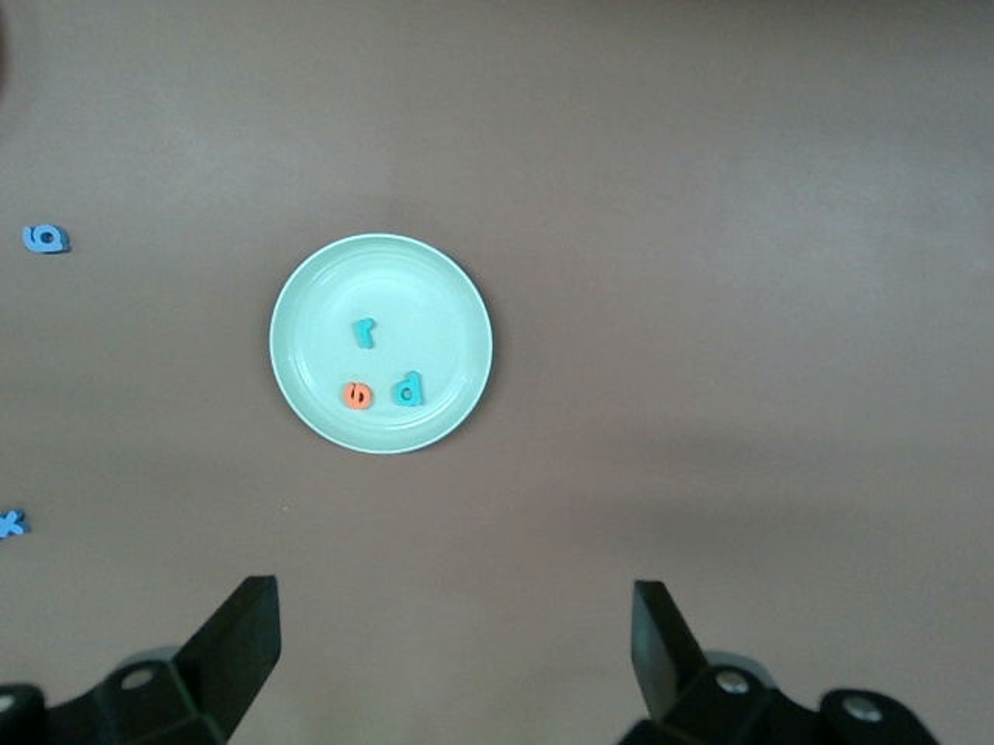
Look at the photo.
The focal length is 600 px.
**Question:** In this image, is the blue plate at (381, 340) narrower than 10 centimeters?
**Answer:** Nope.

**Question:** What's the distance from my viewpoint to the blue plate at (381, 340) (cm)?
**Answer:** Roughly 55.7 centimeters.

